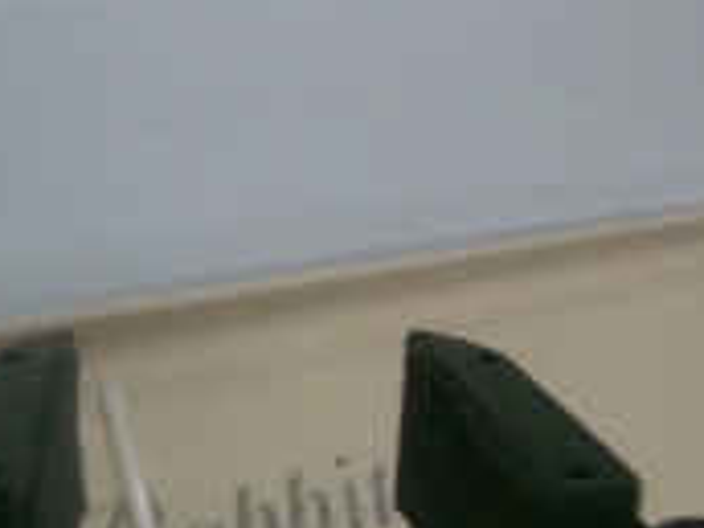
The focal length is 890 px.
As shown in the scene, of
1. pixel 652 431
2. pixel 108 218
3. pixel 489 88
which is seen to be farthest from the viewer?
pixel 489 88

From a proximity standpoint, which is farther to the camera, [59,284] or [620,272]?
[620,272]

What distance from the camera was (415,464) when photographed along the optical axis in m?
0.097

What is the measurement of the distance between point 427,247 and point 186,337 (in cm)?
8.7

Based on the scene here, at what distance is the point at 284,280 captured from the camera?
0.671 feet

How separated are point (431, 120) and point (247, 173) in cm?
7.5

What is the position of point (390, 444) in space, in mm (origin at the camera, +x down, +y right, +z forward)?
(41, 8, 208)

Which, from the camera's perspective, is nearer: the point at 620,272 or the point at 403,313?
the point at 403,313

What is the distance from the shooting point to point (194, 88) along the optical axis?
0.237 m

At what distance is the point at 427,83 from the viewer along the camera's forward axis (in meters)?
0.293

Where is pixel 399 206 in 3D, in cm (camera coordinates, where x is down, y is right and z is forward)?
(-1.5, 1.1, 25.6)

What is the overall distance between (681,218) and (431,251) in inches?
3.79

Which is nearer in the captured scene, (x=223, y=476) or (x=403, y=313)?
(x=223, y=476)

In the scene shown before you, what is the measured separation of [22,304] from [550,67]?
0.222 metres

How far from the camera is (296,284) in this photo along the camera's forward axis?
0.206 meters

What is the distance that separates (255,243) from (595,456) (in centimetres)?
14.8

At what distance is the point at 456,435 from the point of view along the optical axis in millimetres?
89

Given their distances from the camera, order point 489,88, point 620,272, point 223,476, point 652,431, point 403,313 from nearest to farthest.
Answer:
point 223,476 < point 403,313 < point 652,431 < point 620,272 < point 489,88

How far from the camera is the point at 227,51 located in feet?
0.824

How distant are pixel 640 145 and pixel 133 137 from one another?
195 mm

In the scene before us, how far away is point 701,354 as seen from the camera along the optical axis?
290 mm

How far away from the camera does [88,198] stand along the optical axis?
7.86 inches

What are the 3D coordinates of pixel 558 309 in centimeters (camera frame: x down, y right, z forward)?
(1.3, 5.5, 26.4)
